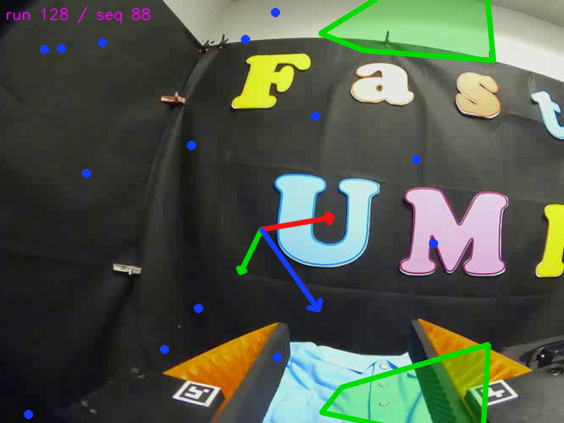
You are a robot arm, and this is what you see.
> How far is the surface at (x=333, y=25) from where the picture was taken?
1012 mm
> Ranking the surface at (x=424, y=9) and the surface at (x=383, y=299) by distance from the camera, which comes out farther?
the surface at (x=424, y=9)
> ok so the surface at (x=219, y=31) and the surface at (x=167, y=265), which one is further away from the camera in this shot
the surface at (x=219, y=31)
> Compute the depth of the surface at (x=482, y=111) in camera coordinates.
750 mm
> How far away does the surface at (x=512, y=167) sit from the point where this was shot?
688 mm
